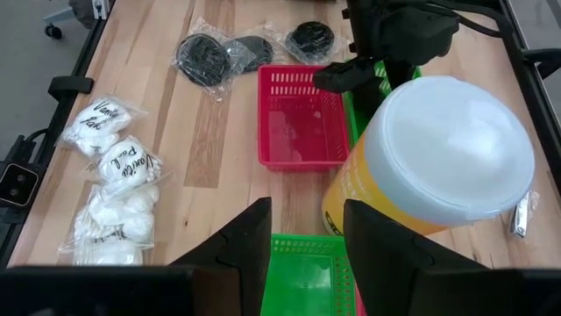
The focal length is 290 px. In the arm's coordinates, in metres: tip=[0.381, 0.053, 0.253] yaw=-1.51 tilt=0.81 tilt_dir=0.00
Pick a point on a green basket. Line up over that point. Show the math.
Green basket: pixel (310, 279)
Going straight down, the gripper lands at: (275, 267)
Gap right in the image ≈ 0.043 m
Gap up in the image ≈ -0.013 m
Image right, in the arm's axes = (cos(yaw), sin(yaw)) = (cos(-1.51), sin(-1.51)) = (0.061, -0.998)
Image up, in the arm's axes = (-sin(yaw), cos(yaw)) = (0.998, 0.061)
Move = gap right × image right + gap up × image up = 0.043 × (0.061, -0.998) + (-0.013) × (0.998, 0.061) = (-0.010, -0.044) m
Goal = tip + move = (0.381, 0.053) + (-0.010, -0.044) = (0.371, 0.009) m
Distance to move = √((-0.010)² + (-0.044)²) = 0.045 m
Lined up before moving (within 0.02 m)? 0.045 ≥ 0.02, so no
